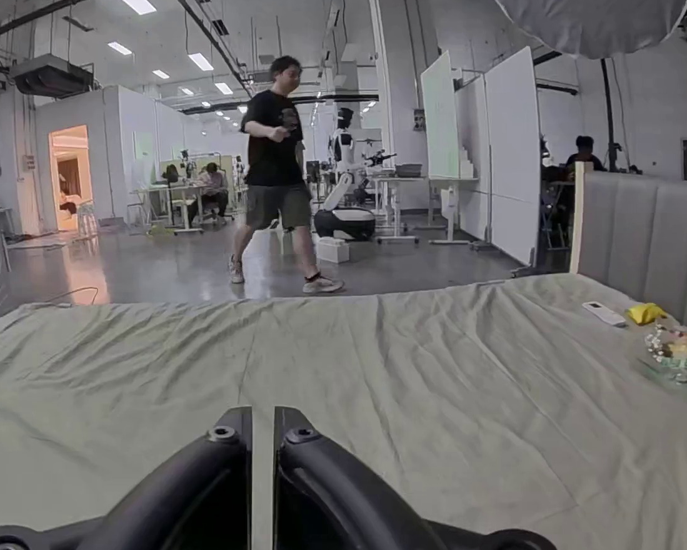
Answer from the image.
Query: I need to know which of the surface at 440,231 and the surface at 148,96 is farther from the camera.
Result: Of the two, the surface at 440,231 and the surface at 148,96, the farther is the surface at 148,96.
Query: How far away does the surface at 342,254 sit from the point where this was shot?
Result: The depth of the surface at 342,254 is 3.26 m.
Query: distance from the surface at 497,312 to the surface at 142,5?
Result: The vector from the surface at 497,312 to the surface at 142,5 has a length of 5.27 m.
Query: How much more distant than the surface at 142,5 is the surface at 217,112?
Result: The distance from the camera to the surface at 217,112 exceeds that to the surface at 142,5 by 2.96 m.
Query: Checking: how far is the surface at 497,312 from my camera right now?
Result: The camera is separated from the surface at 497,312 by 0.87 m.
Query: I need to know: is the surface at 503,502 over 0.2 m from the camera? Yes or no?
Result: yes
